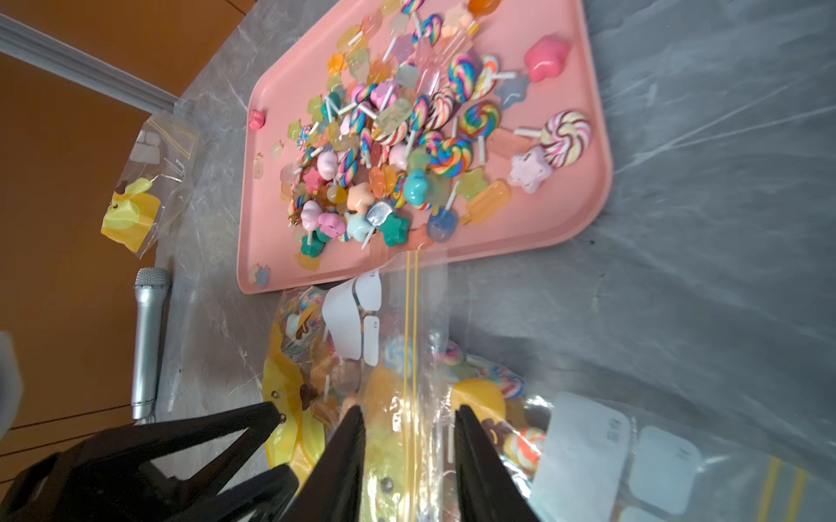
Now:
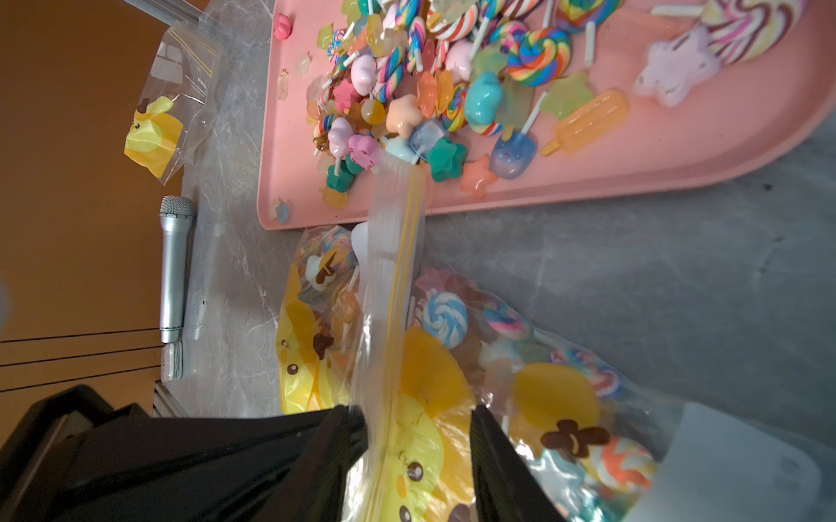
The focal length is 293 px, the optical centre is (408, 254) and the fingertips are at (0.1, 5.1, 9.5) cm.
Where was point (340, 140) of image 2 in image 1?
[311, 218]
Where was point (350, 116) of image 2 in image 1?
[318, 197]
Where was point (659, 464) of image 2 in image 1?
[545, 437]
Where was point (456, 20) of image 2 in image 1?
[392, 132]
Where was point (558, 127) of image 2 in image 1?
[469, 205]
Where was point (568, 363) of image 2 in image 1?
[488, 377]
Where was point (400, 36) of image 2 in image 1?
[353, 140]
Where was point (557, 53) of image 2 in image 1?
[462, 156]
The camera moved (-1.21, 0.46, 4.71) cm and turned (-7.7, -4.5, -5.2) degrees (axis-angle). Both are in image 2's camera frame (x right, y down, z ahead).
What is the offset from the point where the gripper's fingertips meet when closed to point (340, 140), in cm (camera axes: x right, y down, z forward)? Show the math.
Same point in image 1: (311, 218)
Lens distortion: small, but non-square pixels can throw off triangulation
Depth: about 20.0 cm
Right of the camera: about -4.6 cm
Down from the camera: about -7.3 cm
From the fingertips = (right, down, depth) - fingertips = (-4.6, -7.3, 20.0) - (0.1, 5.1, 9.5) = (-4.7, -12.4, 10.5) cm
Is that point where the fingertips would close? no
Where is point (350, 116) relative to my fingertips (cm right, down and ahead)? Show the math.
Same point in image 1: (318, 197)
Lens distortion: small, but non-square pixels can throw off triangulation
Depth: about 22.3 cm
Right of the camera: about -4.4 cm
Down from the camera: about -9.8 cm
From the fingertips = (right, down, depth) - fingertips = (-4.4, -9.8, 22.3) - (0.1, 5.1, 9.5) = (-4.5, -14.9, 12.8) cm
Is that point where the fingertips would close? no
